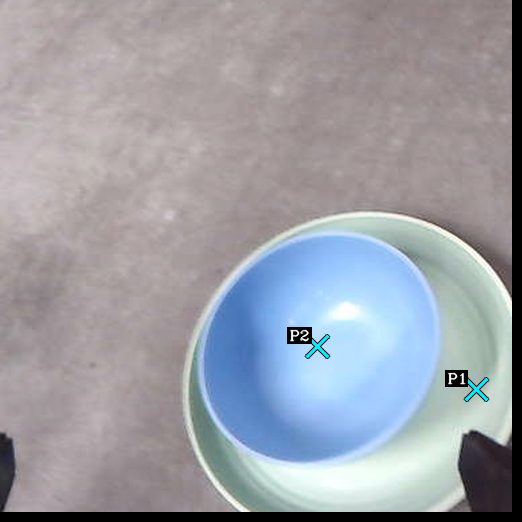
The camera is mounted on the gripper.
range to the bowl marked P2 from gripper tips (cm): 26.5
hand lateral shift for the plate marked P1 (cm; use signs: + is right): 13.1
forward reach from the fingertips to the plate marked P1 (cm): 19.1
